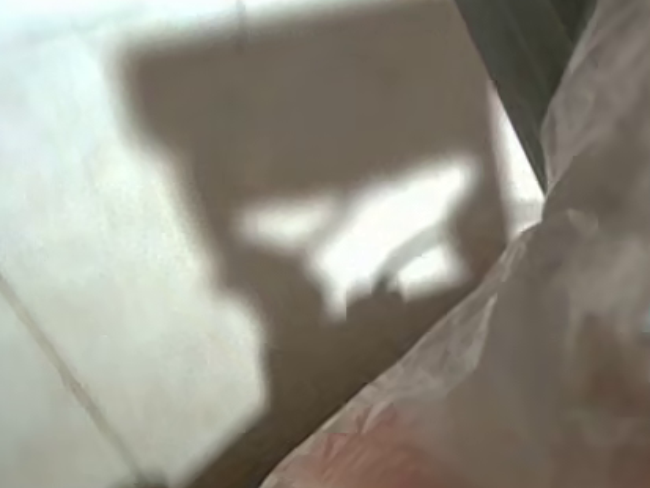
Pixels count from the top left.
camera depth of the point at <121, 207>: 405 mm
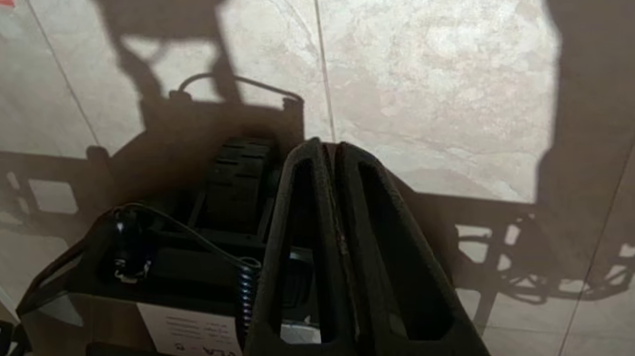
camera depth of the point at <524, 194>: 668 mm
